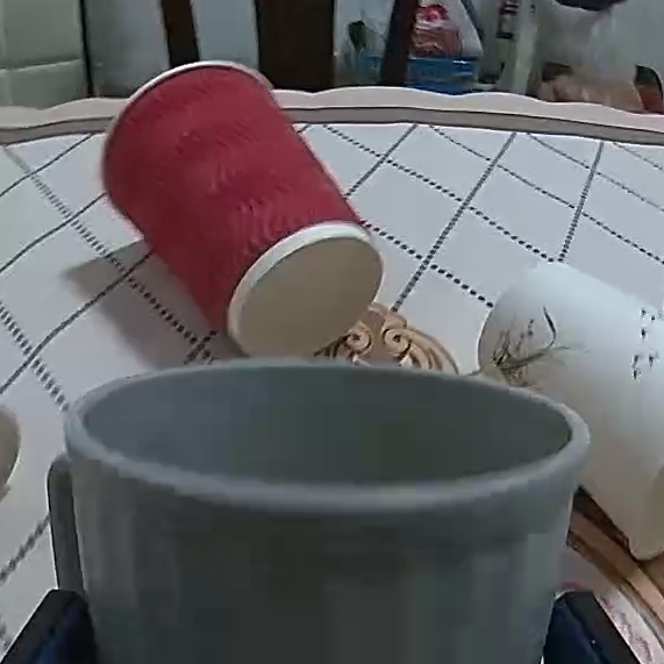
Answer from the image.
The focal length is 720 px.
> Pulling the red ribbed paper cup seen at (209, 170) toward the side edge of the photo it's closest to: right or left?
left
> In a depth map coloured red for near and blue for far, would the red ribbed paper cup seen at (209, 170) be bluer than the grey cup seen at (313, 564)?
yes
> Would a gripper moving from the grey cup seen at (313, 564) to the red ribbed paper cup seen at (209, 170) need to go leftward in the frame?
yes
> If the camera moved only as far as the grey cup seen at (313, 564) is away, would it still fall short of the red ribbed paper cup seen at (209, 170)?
yes
